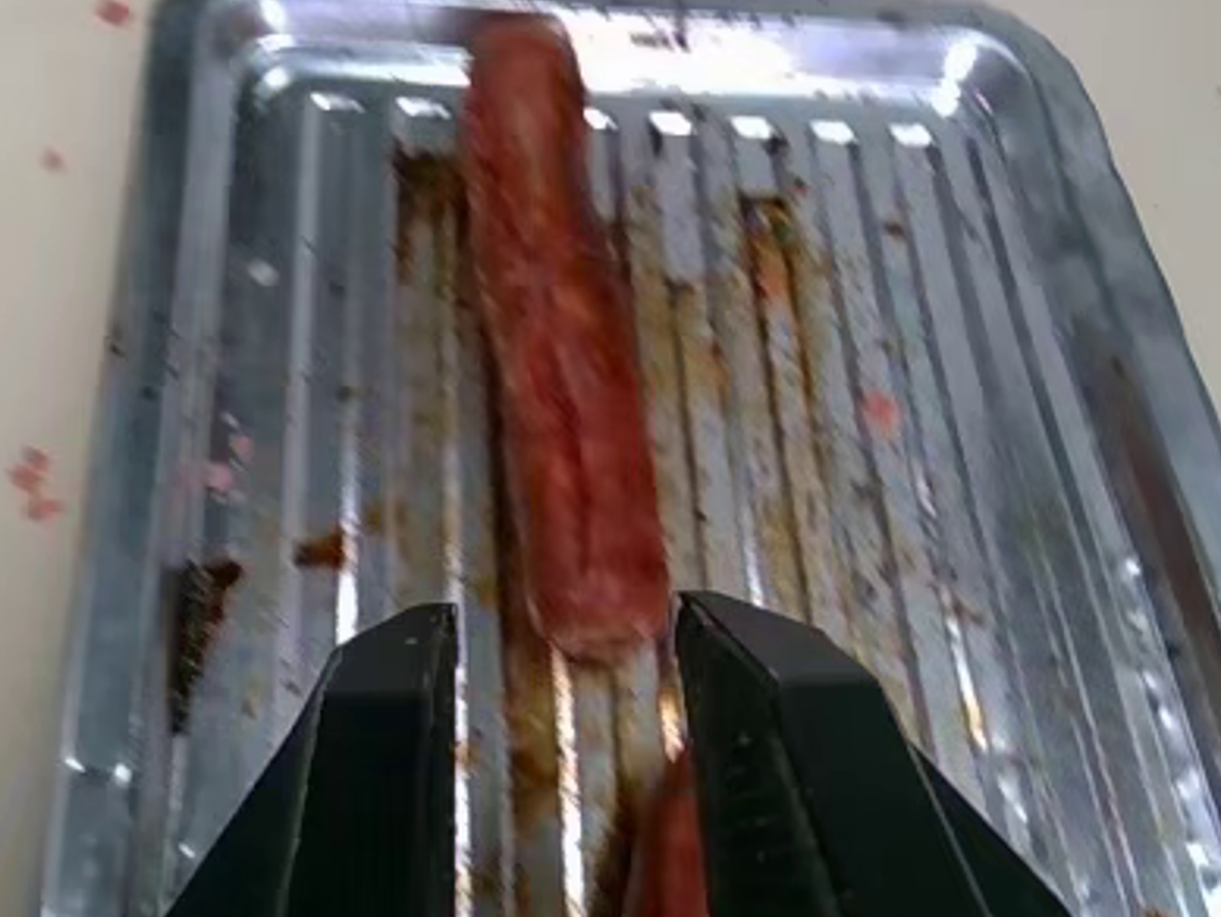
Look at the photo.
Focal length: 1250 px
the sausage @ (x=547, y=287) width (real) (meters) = 0.018
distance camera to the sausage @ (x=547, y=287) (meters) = 0.154
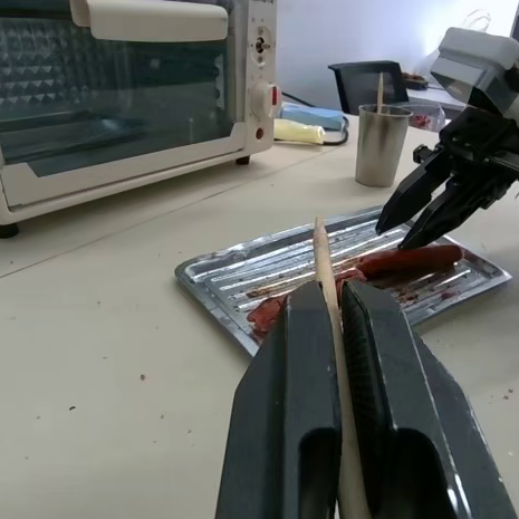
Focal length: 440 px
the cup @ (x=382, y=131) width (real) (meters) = 0.052
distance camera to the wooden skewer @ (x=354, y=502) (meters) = 0.064
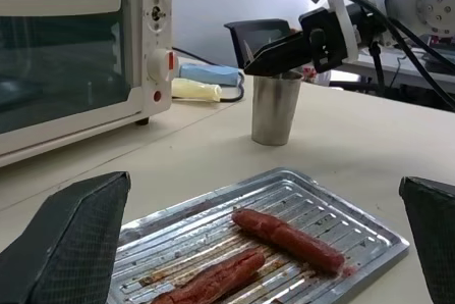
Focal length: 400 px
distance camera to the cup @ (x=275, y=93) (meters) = 0.475
